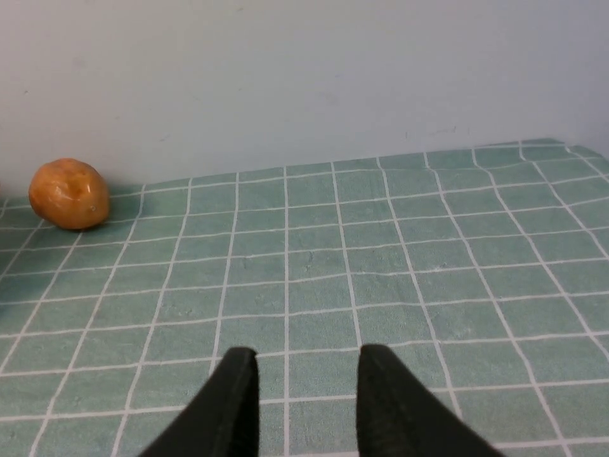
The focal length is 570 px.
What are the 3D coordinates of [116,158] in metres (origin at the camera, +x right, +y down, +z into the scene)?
(-0.176, -0.066, 0.536)

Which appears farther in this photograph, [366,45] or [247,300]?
[366,45]

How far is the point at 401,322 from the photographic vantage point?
1.178ft

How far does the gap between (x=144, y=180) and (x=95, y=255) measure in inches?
4.73

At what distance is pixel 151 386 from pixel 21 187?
1.042ft

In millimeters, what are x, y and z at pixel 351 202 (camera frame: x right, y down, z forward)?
(40, -22, 490)

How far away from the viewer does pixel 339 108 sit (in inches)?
20.55

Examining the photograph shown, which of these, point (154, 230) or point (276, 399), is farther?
point (154, 230)

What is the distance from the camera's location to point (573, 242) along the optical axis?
0.420 meters

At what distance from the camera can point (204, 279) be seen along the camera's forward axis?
0.414 m

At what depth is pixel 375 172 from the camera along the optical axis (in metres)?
0.530

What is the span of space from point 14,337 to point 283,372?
0.186 meters

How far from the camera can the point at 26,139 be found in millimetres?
521

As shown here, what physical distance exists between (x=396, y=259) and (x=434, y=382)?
12.0 cm

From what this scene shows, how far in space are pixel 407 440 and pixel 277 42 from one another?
0.447 meters

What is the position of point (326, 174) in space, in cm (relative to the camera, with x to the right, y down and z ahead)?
(2.0, -5.0, 53.5)

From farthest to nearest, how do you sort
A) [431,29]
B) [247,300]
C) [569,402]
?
1. [431,29]
2. [247,300]
3. [569,402]

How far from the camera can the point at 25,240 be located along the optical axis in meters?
0.484

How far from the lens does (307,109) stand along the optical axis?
521mm

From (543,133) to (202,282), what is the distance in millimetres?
351

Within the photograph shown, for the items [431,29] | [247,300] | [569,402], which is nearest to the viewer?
[569,402]

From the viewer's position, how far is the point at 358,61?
1.634ft

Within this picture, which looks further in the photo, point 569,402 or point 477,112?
point 477,112
